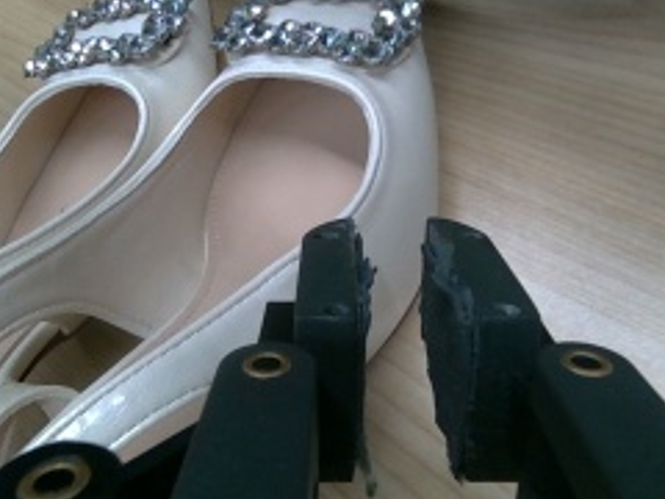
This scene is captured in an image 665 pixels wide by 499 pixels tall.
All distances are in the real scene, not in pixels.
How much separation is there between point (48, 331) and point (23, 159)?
59 mm

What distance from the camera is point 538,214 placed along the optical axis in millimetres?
165

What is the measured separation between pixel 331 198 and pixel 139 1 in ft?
0.298

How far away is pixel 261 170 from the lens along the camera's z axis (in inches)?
7.48

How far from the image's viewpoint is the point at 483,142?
179 mm

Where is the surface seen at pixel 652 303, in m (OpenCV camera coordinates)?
(0.078, 0.013, 0.146)

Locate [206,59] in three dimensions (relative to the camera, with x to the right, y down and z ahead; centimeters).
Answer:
(-4.0, -6.1, 19.1)

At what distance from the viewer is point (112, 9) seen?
0.200 meters

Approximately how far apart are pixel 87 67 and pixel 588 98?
151 mm

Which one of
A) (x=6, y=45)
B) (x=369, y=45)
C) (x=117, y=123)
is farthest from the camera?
(x=6, y=45)

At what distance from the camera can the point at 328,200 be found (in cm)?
18.2

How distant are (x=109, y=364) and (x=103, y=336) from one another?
0.011 meters

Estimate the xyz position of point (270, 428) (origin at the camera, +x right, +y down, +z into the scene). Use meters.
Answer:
(-0.006, 0.018, 0.061)

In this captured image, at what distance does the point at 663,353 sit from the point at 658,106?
0.070 m

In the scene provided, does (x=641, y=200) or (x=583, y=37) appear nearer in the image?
(x=641, y=200)

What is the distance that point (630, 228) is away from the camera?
15.5 cm

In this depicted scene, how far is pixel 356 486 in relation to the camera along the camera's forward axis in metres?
0.154

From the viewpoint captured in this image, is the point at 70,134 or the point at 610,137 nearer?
the point at 610,137

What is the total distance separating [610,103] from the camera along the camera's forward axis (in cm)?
17.0

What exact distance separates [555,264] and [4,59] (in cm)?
26.7

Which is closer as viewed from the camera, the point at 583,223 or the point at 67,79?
the point at 583,223

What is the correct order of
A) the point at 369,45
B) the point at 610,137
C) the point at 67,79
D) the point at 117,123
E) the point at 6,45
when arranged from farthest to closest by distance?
the point at 6,45 > the point at 117,123 > the point at 67,79 > the point at 610,137 > the point at 369,45

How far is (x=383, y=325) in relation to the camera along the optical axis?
155 millimetres
